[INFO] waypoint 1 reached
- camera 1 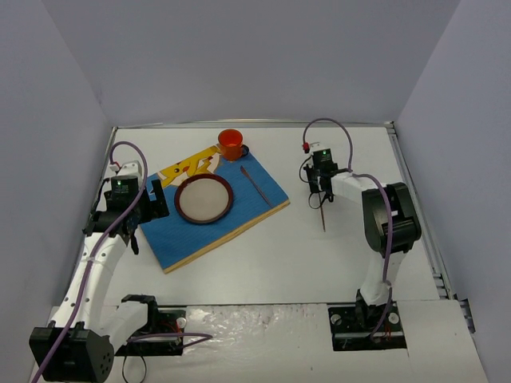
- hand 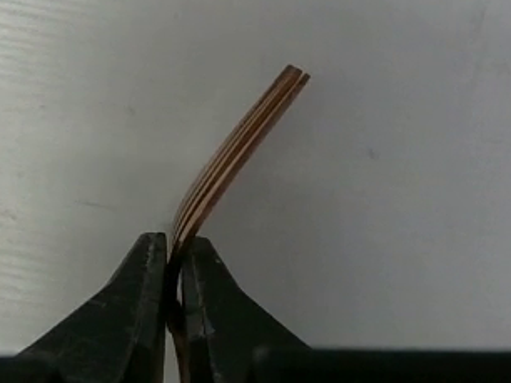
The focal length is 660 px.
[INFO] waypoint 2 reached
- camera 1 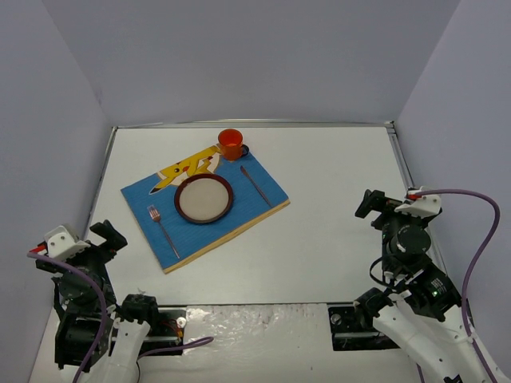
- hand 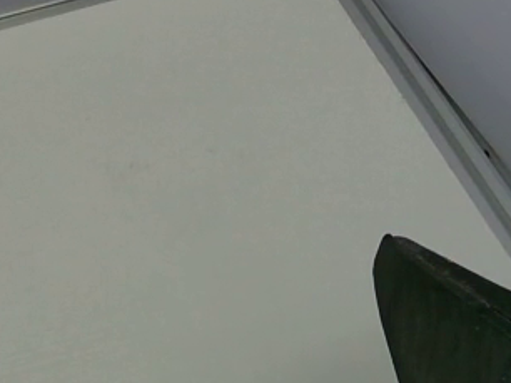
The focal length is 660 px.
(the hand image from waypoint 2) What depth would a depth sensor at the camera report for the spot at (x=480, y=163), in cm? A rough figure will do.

Around 56 cm

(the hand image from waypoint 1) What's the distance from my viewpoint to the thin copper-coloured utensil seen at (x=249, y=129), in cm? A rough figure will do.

Around 16 cm

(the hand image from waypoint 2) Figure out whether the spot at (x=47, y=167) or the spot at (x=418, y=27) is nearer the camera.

The spot at (x=47, y=167)

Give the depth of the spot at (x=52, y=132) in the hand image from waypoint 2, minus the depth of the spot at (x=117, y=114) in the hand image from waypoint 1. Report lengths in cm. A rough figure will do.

43 cm

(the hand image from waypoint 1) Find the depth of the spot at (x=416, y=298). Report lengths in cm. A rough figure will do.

Around 18 cm

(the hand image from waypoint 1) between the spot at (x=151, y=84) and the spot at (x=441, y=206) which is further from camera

The spot at (x=441, y=206)

